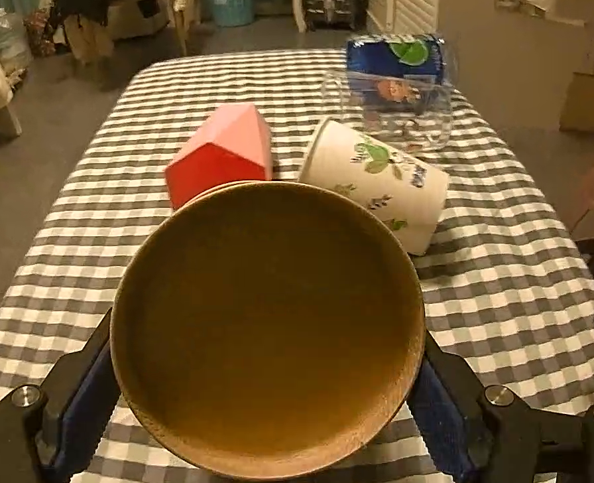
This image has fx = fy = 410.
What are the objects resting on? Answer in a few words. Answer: A table with a checked cloth
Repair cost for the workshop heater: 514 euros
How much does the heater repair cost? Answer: The heater repair costs 514 euros.
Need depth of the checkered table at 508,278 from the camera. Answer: About 22.7 centimetres from the camera.
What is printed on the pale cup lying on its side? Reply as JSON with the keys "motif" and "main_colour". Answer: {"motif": "plants with leaves", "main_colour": "green"}
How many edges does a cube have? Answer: A cube has 12 edges.
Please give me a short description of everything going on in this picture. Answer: A gripper holds a round brown container with its open end facing the camera. Behind it on the table are a red and pink block, a pale printed cup on its side, a clear plastic container and a blue can. The floor and some household clutter can be seen in the background.
